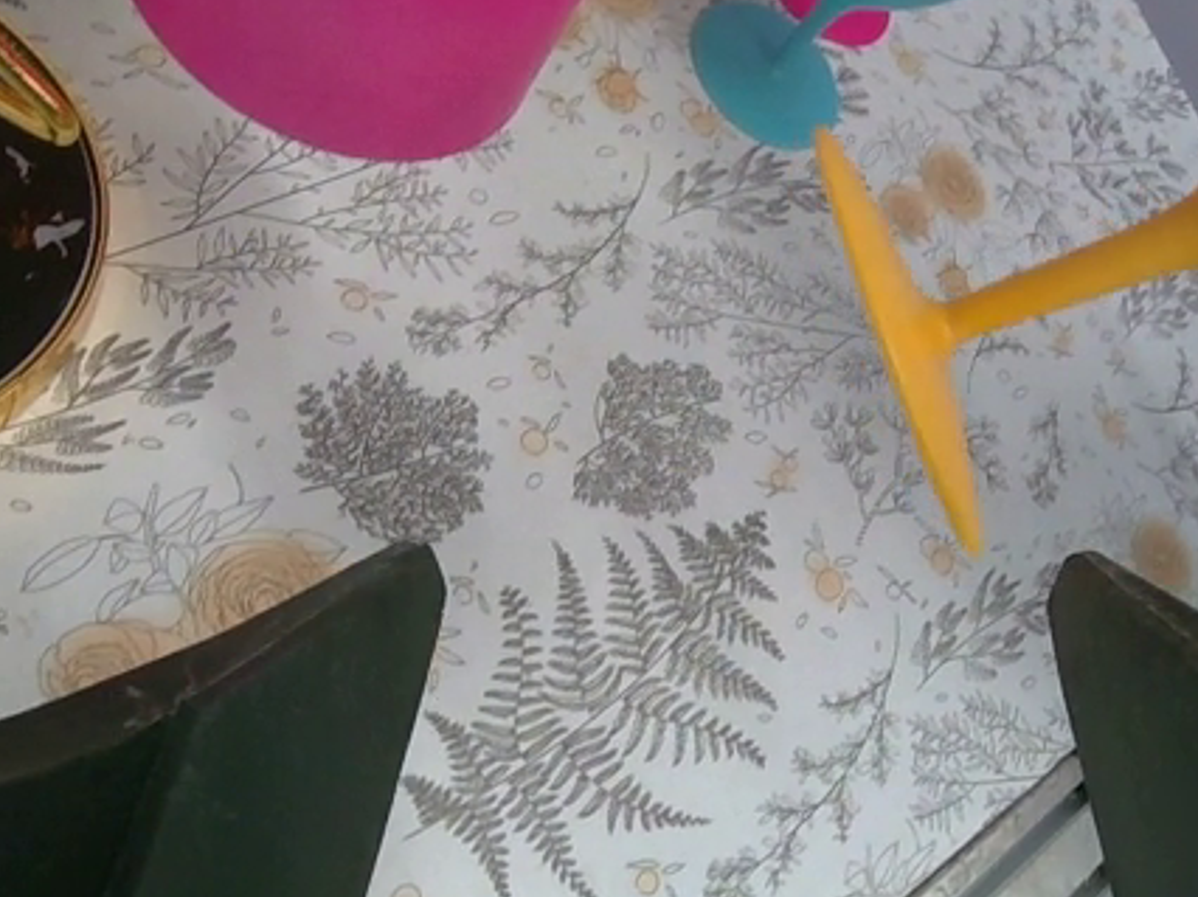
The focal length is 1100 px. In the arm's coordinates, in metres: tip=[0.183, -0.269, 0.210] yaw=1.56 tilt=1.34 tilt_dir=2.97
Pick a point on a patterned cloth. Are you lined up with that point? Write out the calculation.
Patterned cloth: pixel (569, 355)
Spot straight below the gripper: (355, 753)
Gap right in the picture ≈ 0.054 m
Gap up in the picture ≈ 0.139 m
Picture right, in the arm's axes = (cos(yaw), sin(yaw)) = (cos(1.56), sin(1.56)) = (0.011, 1.000)
Picture up, in the arm's axes = (-sin(yaw), cos(yaw)) = (-1.000, 0.011)
Move = gap right × picture right + gap up × picture up = 0.054 × (0.011, 1.000) + 0.139 × (-1.000, 0.011) = (-0.138, 0.056) m
Goal = tip + move = (0.183, -0.269) + (-0.138, 0.056) = (0.045, -0.213) m
Distance to move = √((-0.138)² + 0.056²) = 0.149 m
Lined up (within 0.02 m)? 0.149 ≥ 0.02, so no
